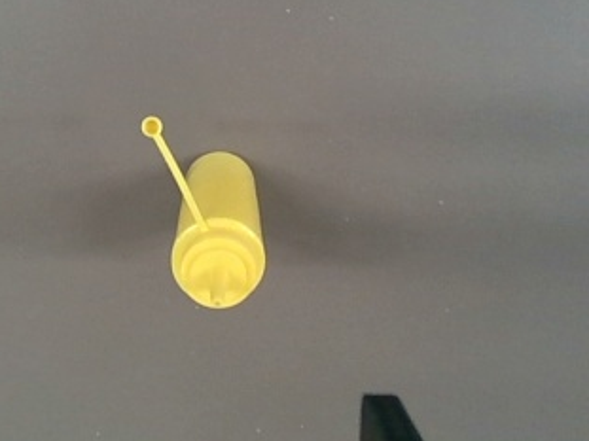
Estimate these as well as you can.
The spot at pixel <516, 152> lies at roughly 50.9 cm from the camera.
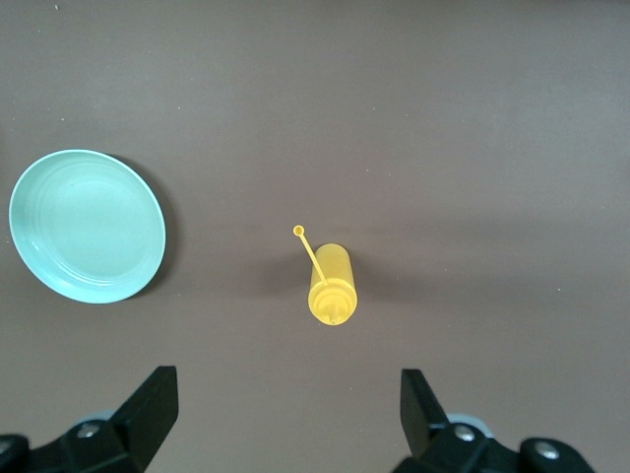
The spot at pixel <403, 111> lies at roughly 45.8 cm from the camera.
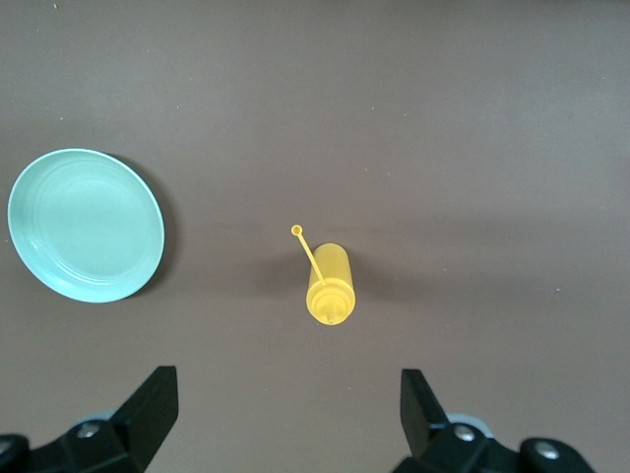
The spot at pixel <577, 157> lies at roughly 46.2 cm from the camera.
